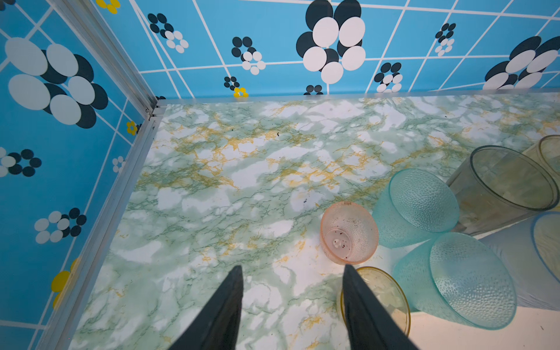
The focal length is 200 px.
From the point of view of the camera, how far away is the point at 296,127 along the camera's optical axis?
1.466 feet

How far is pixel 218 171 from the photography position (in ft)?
1.27

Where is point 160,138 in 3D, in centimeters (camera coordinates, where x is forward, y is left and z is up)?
(42.7, 28.8, 4.9)

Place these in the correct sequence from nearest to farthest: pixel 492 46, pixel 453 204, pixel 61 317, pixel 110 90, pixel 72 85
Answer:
pixel 453 204, pixel 61 317, pixel 72 85, pixel 110 90, pixel 492 46

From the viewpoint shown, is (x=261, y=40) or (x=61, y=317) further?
(x=261, y=40)

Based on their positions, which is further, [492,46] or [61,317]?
[492,46]

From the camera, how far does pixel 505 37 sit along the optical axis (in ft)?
1.46

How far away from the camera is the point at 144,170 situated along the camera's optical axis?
0.39 metres

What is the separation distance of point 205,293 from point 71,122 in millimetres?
361

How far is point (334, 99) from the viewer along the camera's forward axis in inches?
19.40

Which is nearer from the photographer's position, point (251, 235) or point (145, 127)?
point (251, 235)

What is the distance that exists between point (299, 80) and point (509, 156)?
1.336ft

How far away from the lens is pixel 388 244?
0.964ft

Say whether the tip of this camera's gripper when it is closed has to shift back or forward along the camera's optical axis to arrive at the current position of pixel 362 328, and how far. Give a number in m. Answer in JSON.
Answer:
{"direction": "back", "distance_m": 0.024}

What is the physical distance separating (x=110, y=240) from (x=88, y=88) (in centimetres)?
27.3

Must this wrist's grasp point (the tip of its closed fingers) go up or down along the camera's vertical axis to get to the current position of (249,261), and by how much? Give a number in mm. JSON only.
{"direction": "down", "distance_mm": 94}

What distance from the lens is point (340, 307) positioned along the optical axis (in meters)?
0.27

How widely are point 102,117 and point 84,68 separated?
8.6cm

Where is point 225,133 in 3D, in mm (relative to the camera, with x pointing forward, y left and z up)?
(436, 148, 61)

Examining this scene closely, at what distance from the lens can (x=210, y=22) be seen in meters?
0.39

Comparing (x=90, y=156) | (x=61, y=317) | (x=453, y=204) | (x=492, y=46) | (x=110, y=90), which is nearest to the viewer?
(x=453, y=204)

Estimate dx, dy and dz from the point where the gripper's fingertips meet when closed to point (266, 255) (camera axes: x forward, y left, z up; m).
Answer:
(0.215, 0.039, -0.087)

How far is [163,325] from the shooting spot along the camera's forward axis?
26.4 cm

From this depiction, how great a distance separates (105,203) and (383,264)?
20.97 inches

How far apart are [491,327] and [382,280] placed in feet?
0.30

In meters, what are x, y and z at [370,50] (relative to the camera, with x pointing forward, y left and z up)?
(0.455, -0.181, 0.240)

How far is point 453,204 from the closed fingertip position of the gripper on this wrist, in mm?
236
